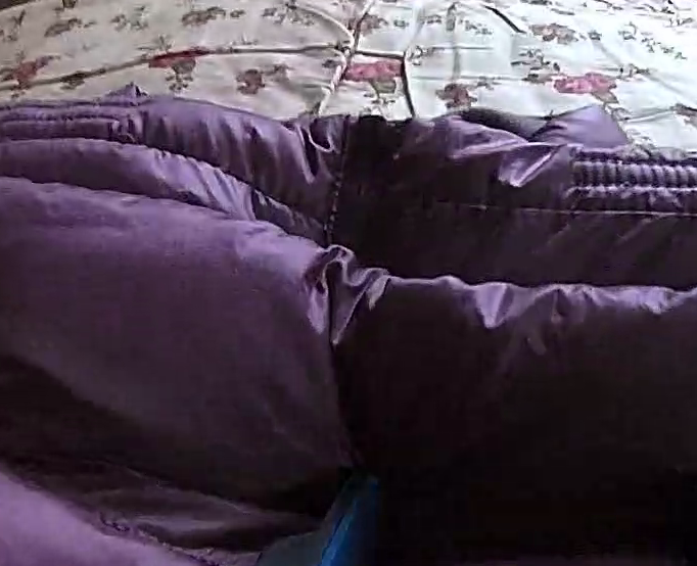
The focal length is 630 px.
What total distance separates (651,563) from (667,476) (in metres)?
0.016

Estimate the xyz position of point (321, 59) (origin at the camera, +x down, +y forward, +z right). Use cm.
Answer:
(-10.4, 28.4, -1.7)

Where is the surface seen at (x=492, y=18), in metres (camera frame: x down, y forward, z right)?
(-0.142, 0.309, 0.069)

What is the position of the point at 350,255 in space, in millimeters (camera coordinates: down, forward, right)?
(-5, 118, 0)

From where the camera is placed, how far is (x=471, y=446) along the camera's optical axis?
10.5cm

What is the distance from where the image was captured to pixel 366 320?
0.356ft

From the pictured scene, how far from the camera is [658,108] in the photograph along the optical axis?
0.809 ft

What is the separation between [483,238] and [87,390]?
0.083 meters

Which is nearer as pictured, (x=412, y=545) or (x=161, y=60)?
(x=412, y=545)

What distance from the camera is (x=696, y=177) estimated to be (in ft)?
0.385

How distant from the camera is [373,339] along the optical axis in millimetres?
108

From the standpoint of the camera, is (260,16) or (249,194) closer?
(249,194)

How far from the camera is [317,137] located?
14.9cm

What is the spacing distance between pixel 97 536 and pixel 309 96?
8.02 inches

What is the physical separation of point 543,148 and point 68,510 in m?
0.120

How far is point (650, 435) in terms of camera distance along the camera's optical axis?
0.097 metres

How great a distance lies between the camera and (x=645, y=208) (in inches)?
4.55

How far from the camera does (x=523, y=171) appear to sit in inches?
4.89

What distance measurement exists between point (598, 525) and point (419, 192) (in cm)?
7.7

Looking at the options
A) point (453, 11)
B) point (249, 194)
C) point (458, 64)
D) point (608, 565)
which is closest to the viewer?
point (608, 565)

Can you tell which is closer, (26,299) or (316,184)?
(26,299)

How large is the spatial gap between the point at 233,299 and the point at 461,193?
5.1cm

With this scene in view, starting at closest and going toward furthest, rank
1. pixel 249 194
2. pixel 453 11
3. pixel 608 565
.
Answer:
pixel 608 565 → pixel 249 194 → pixel 453 11
